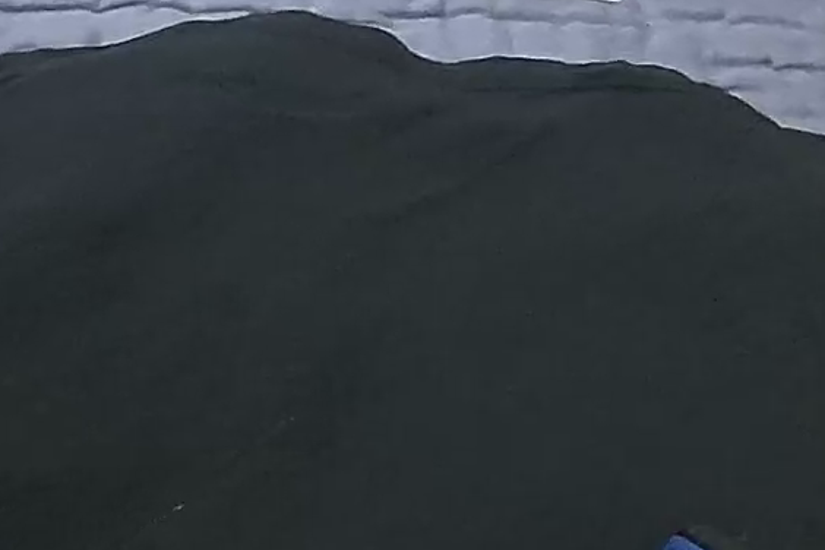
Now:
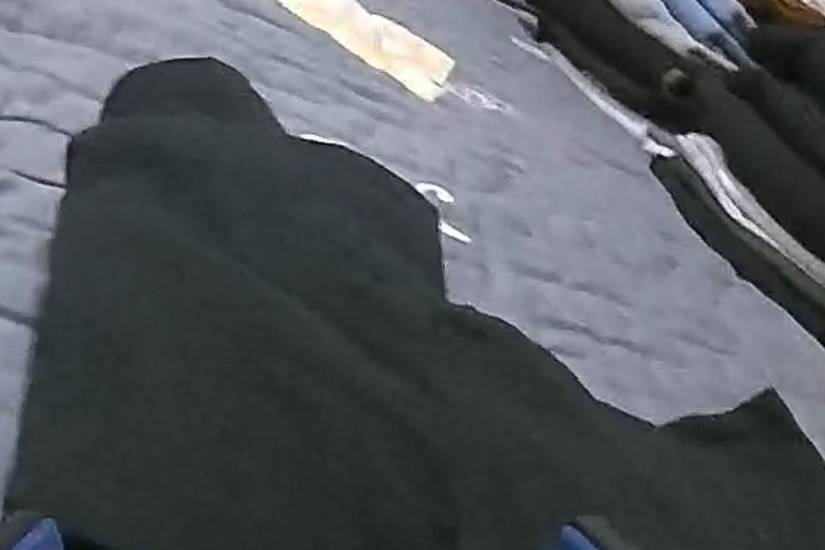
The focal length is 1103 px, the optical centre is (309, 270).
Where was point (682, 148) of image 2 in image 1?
out of view
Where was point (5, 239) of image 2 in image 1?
hidden
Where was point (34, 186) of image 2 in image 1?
hidden
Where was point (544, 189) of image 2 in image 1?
out of view
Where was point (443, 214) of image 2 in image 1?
out of view
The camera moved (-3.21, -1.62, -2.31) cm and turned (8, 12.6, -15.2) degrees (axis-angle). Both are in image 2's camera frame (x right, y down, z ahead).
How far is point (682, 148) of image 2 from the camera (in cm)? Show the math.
Match in image 1: out of view, so can't triangulate
Depth by eye ≈ 106.8 cm
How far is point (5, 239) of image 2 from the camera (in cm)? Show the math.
Match in image 1: hidden, so can't triangulate
Depth by eye ≈ 40.7 cm
